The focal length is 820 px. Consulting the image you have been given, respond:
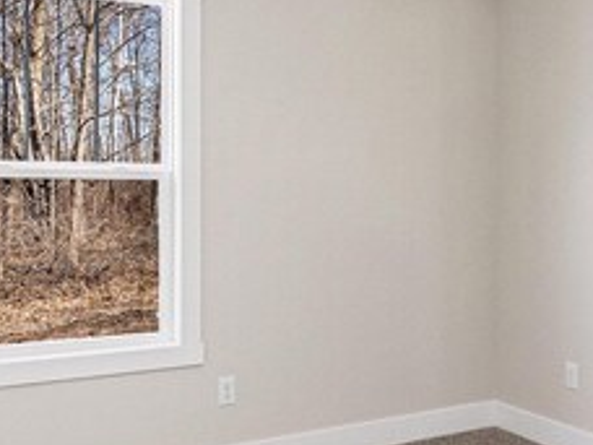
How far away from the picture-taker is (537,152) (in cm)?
411

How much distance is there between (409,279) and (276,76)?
1.23m

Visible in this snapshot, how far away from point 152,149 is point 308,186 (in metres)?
0.74

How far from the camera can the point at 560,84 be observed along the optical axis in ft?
12.9

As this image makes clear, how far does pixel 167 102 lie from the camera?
3698 mm

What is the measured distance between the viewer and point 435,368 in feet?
14.0

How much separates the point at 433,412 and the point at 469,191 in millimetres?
1188

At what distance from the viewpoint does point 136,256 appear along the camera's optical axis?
3708mm

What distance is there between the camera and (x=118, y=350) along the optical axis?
3600 mm

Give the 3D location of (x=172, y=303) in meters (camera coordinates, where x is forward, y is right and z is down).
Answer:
(3.72, -0.53, 0.36)

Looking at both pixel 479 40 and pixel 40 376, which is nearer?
pixel 40 376

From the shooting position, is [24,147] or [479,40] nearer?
[24,147]

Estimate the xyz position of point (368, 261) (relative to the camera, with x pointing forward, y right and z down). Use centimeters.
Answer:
(410, 37, 20)

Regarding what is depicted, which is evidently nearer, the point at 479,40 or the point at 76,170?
the point at 76,170

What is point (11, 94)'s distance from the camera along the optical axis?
3461mm

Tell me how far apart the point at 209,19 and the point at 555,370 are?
235 cm

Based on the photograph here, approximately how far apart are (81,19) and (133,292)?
1182mm

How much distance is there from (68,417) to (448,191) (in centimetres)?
214

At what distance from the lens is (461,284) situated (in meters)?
4.33

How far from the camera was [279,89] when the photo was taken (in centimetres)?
386

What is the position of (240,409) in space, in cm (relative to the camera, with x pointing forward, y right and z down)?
(379, -24, 86)
